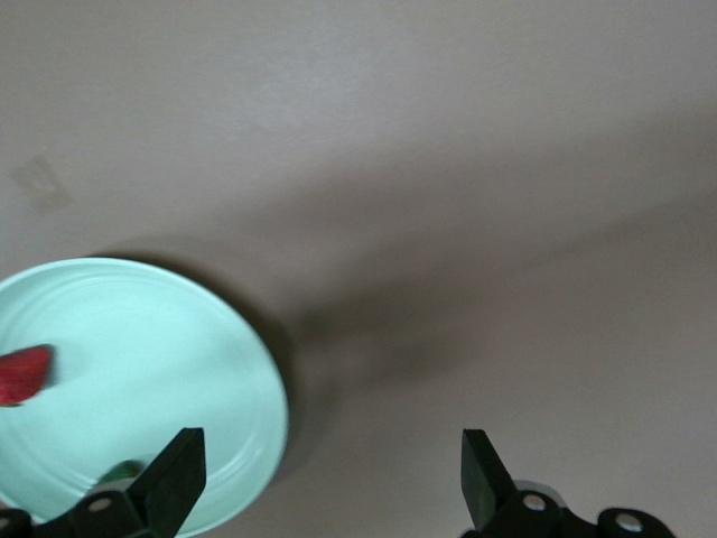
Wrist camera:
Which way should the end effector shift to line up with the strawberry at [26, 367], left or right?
left
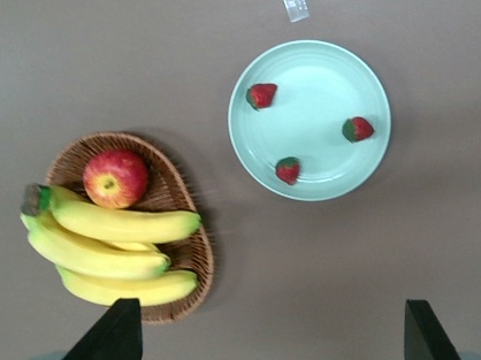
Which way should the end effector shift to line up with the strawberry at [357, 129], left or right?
right
